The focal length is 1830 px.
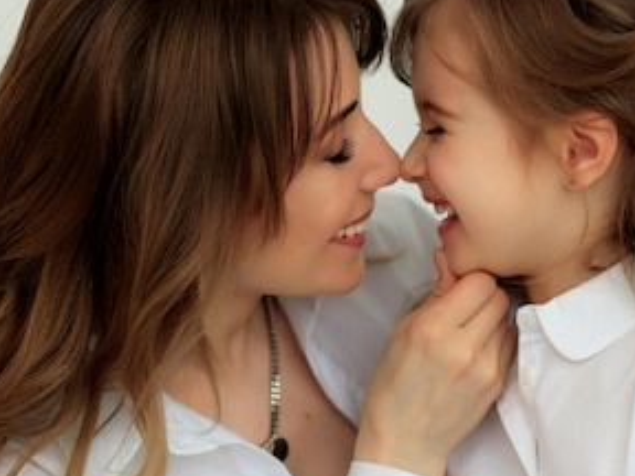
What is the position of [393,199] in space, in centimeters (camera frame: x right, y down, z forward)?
(7, -4, 173)

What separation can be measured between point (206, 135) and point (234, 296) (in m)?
0.20

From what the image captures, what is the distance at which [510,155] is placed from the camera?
1.40 m

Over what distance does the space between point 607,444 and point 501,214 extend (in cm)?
19

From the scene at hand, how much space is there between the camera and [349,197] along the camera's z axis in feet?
4.69

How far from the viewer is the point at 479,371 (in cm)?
141

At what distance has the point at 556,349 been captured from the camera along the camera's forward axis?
1.41 metres

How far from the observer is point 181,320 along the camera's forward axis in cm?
142

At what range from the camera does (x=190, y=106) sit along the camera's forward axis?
1376 mm

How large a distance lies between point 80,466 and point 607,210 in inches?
17.9

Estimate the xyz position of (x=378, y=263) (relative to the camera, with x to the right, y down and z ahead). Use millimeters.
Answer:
(55, 23, 1669)

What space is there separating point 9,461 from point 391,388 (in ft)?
1.02

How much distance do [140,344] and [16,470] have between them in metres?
0.14

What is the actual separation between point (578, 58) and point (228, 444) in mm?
409

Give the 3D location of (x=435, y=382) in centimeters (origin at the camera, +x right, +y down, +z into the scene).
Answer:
(9, 11, 141)

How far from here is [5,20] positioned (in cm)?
206

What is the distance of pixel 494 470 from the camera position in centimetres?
146

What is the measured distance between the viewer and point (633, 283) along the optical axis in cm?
140
